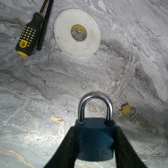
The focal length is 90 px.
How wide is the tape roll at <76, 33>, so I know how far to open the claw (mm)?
About 116mm.
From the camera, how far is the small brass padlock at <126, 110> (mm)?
About 264mm.
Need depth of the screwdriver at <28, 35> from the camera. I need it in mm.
About 186mm.
